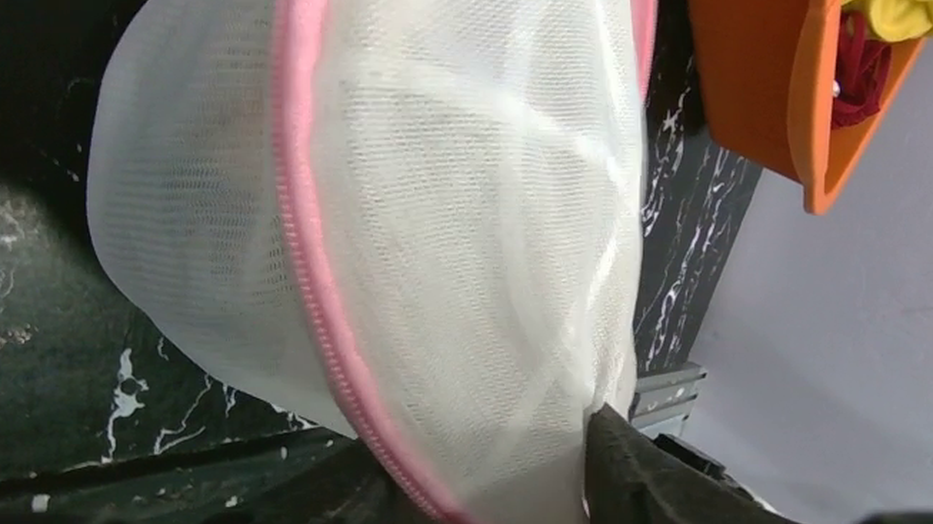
[request] Would a gripper entering from the left border of the photo reach the red garment near (862, 66) sooner than one entering from the right border?
[reply] No.
[request] If the red garment near (862, 66) were nudged away from the picture's centre line, which way would it travel, left or right?
[reply] Right.
